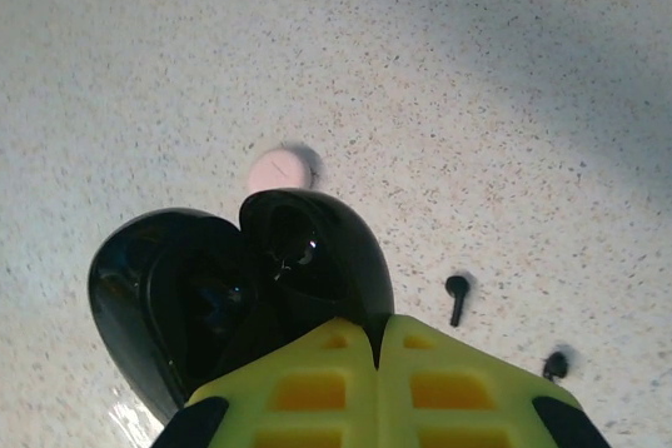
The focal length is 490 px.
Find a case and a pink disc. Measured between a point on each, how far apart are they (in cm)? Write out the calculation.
Case: pixel (245, 288), depth ≈ 9.4 cm
Pink disc: pixel (278, 168), depth ≈ 36.9 cm
Gap across the image ≈ 4.9 cm
Depth gap = 36.9 - 9.4 = 27.5 cm
Distance = √(gap across the image² + depth gap²) = √(4.9² + 27.5²) = 27.9 cm
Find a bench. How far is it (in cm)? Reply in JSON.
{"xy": [532, 44], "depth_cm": 39.6}
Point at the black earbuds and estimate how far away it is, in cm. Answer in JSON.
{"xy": [457, 290], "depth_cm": 32.1}
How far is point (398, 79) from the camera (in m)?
0.41
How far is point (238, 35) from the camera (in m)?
0.45
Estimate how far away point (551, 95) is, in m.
0.38
